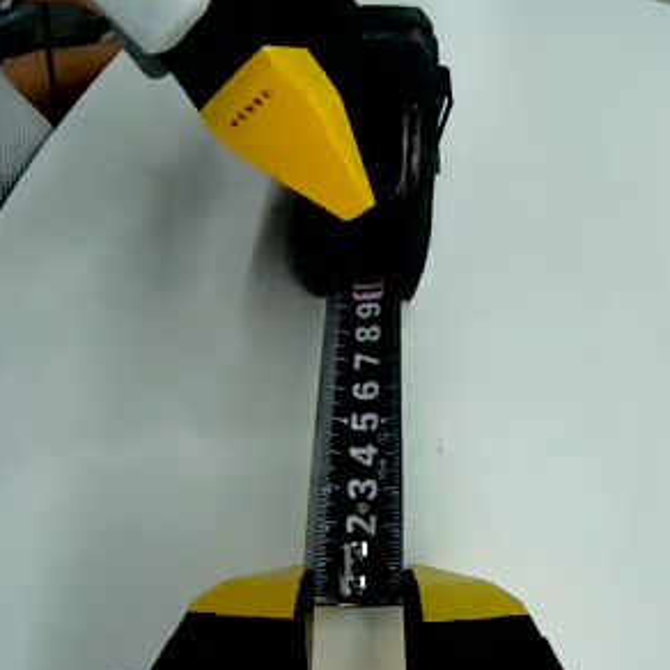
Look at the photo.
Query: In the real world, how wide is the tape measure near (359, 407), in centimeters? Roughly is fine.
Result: 2 cm
